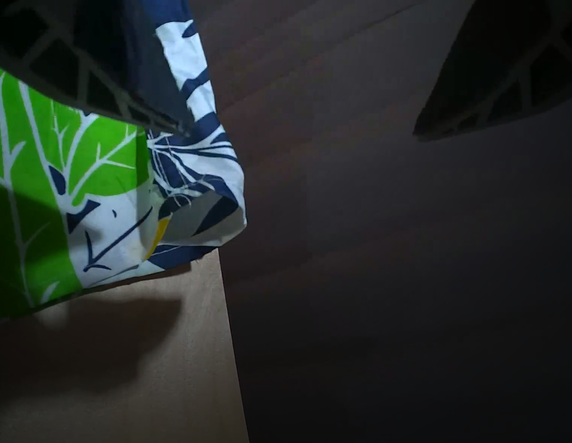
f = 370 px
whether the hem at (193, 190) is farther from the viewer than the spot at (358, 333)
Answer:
no
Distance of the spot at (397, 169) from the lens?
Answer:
Close to 71.6 cm.
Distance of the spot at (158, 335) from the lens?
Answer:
Close to 18.6 cm.
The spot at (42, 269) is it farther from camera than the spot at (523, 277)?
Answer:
no
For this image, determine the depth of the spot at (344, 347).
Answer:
Its depth is about 72.5 cm.
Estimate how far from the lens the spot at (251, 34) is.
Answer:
It's 96.8 cm away.
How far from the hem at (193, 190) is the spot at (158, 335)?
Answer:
My estimate is 7.7 cm.
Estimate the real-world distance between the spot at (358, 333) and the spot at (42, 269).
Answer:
That's roughly 65.4 cm.
